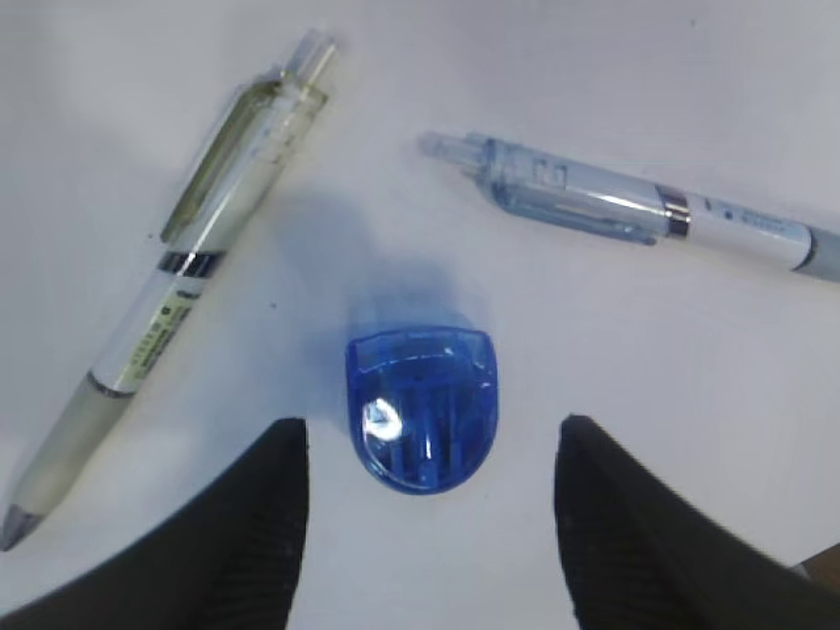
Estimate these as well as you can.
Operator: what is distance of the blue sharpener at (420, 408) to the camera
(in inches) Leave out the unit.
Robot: 6.0
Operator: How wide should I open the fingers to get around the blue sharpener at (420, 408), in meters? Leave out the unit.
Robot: 0.036
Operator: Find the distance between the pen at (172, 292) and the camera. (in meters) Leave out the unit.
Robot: 0.145
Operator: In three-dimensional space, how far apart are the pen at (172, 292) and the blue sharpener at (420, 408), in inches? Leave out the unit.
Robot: 2.5
